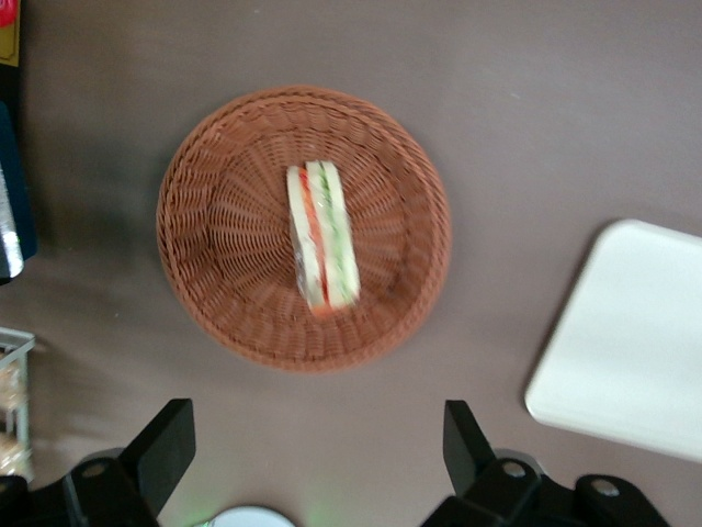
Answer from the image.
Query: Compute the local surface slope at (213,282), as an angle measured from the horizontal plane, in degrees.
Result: roughly 57°
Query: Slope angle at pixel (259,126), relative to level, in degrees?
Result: roughly 57°
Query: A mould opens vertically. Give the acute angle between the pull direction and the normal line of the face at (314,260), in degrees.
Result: roughly 35°
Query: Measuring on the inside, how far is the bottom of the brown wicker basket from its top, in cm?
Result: roughly 4.6cm
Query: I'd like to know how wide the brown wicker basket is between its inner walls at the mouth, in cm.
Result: roughly 27.7cm
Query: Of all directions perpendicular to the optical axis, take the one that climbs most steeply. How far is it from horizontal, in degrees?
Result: roughly 18°
